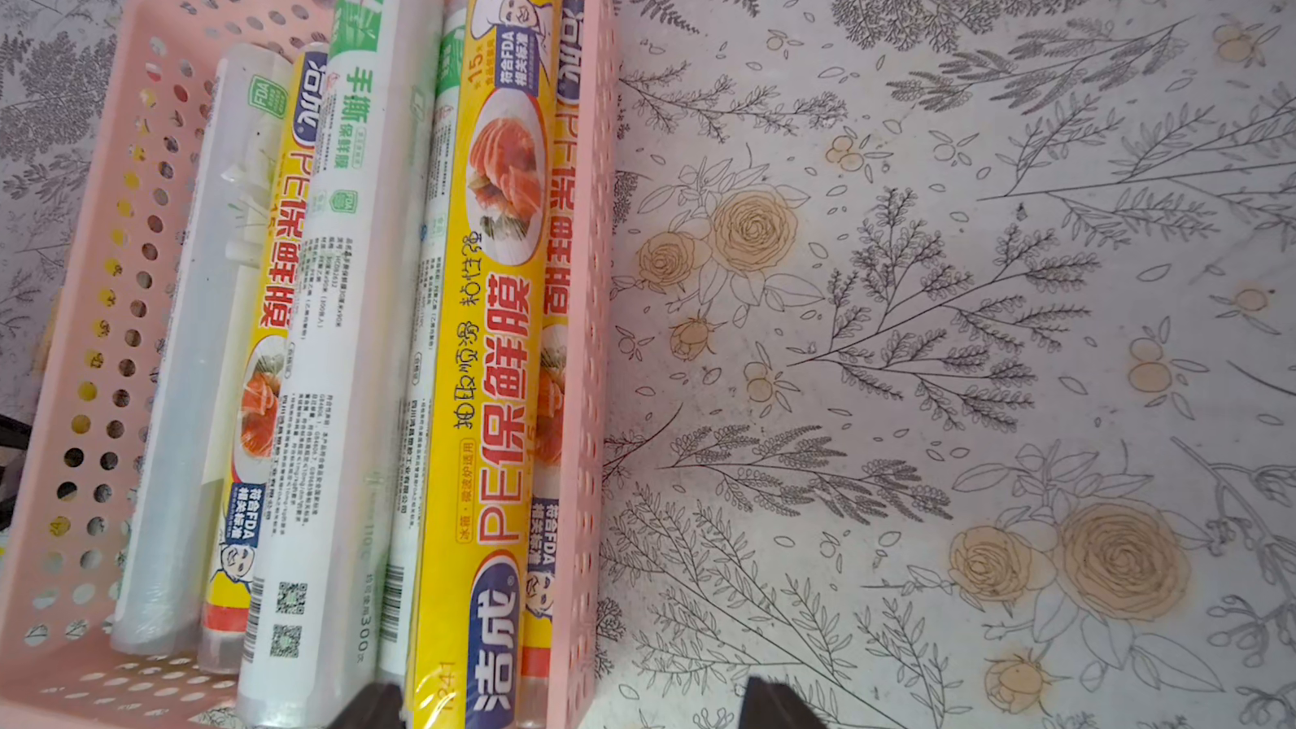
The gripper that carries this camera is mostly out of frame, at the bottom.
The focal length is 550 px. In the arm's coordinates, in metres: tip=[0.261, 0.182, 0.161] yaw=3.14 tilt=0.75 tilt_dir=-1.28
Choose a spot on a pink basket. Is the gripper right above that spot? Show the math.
Pink basket: at (87, 697)
Spot straight below the gripper: (663, 627)
Error right in the image ~ -0.236 m
Error up in the image ~ -0.027 m
Image right, in the arm's axes = (cos(yaw), sin(yaw)) = (cos(3.14), sin(3.14)) = (-1.000, 0.002)
Image up, in the arm's axes = (-sin(yaw), cos(yaw)) = (-0.002, -1.000)
Move = error right * image right + error up * image up = -0.236 * (-1.000, 0.002) + (-0.027) * (-0.002, -1.000) = (0.236, 0.027) m
Target = tip + move = (0.261, 0.182) + (0.236, 0.027) = (0.497, 0.209) m
Distance to move = sqrt(0.236**2 + 0.027**2) = 0.238 m
Lined up (within 0.02 m)? 0.238 >= 0.02, so no
